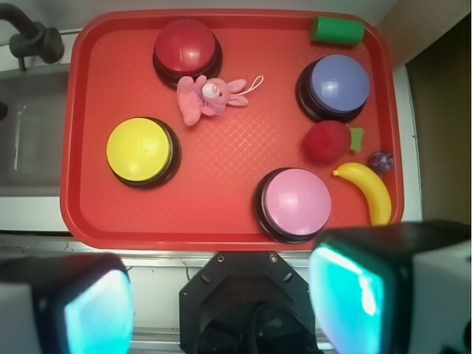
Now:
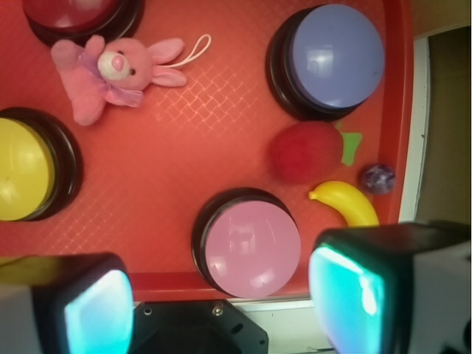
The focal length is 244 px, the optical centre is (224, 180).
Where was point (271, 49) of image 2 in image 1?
[298, 83]
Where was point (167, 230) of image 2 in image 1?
[234, 199]
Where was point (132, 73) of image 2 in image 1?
[220, 95]
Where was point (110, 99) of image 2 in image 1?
[204, 111]
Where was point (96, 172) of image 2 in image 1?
[189, 159]
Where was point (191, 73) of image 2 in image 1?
[251, 98]
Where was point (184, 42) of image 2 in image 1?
[246, 81]
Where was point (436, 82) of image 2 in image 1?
[416, 98]
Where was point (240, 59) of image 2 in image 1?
[280, 90]
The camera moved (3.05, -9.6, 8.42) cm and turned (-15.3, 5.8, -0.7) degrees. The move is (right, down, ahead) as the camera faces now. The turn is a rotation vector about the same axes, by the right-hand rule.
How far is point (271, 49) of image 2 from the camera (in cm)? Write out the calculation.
In image 1: (298, 83)
Lens distortion: small
Corrected for the turn = (298, 83) rotated by (15.3, -5.8, 0.7) degrees = (283, 2)
Shift in y = 2 - 49 = -47 px
Pixels from centre = 2 - 180 = -178 px
Depth = (focal length × move down - pixels from centre × move ahead) / shift = (244 × (-9.6) - (-178) × 8.42) / (-47) = (-2342.4 - (-1498.76)) / (-47) = -843.64 / (-47) = 17.9 cm
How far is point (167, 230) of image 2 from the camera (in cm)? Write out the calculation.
In image 1: (234, 199)
Lens distortion: small
Corrected for the turn = (234, 199) rotated by (15.3, -5.8, 0.7) degrees = (209, 133)
Shift in y = 133 - 230 = -97 px
Pixels from centre = 133 - 180 = -47 px
Depth = (focal length × move down - pixels from centre × move ahead) / shift = (244 × (-9.6) - (-47) × 8.42) / (-97) = (-2342.4 - (-395.74)) / (-97) = -1946.66 / (-97) = 20.1 cm
